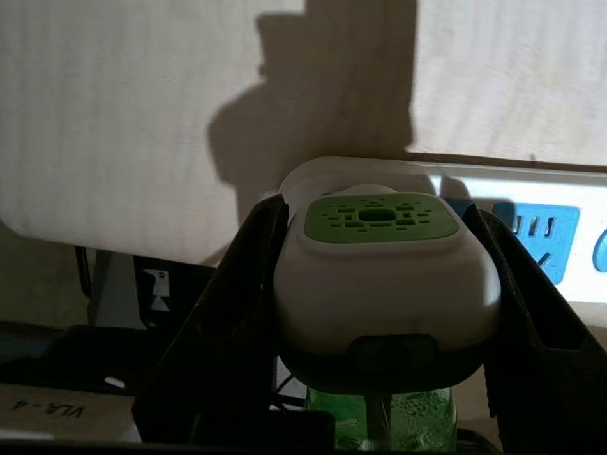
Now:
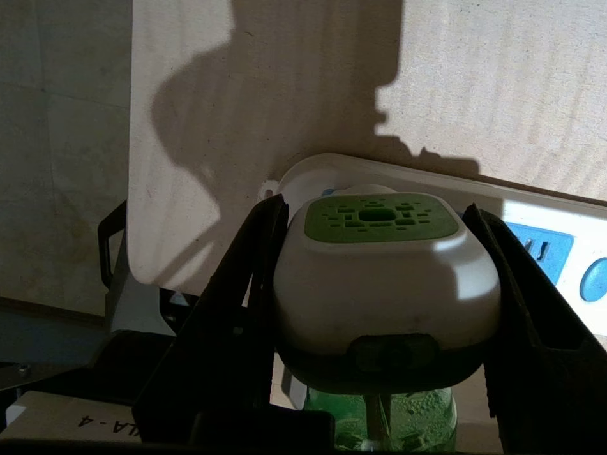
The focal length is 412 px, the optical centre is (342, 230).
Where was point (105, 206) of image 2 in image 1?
hidden
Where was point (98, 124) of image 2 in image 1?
hidden
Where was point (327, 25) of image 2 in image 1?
out of view
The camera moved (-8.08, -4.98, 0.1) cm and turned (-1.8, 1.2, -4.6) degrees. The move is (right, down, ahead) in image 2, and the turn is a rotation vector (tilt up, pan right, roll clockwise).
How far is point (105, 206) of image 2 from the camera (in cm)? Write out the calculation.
Same point in image 1: hidden, so can't triangulate
Depth ≈ 113.0 cm
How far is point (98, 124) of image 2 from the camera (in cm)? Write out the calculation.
Same point in image 1: hidden, so can't triangulate
Depth ≈ 103.5 cm
